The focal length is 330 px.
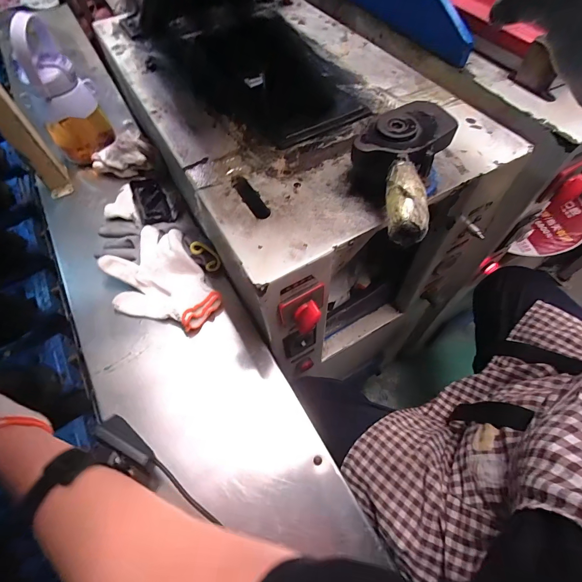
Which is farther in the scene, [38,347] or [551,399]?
[38,347]

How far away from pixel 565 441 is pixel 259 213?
0.340m

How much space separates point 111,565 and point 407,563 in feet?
1.265

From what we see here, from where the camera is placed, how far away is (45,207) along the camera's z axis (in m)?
0.623

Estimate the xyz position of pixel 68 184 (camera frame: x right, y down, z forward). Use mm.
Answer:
(-432, -207, 639)

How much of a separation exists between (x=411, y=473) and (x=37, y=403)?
519 mm

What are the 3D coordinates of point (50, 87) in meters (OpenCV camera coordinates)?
(-0.406, -0.345, 0.556)

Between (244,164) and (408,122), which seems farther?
(244,164)

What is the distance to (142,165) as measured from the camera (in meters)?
0.641

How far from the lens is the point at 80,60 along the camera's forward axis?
916 millimetres

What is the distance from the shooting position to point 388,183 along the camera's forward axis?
0.304m

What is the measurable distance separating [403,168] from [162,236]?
38.0 cm

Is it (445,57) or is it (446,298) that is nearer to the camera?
(445,57)

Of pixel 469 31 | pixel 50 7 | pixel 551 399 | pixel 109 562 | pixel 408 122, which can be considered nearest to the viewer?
pixel 109 562

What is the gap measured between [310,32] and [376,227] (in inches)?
19.01

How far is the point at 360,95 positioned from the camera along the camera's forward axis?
491mm

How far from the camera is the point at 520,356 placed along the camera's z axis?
1.895 ft

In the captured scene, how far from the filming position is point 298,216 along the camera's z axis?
0.374m

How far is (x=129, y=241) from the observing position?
528 mm

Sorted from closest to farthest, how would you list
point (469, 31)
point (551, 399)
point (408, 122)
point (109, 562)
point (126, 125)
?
point (109, 562) → point (408, 122) → point (551, 399) → point (469, 31) → point (126, 125)

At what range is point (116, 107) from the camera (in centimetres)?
80.3

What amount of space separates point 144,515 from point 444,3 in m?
0.741

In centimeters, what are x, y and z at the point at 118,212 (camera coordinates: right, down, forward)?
(-30.7, -14.0, 58.6)
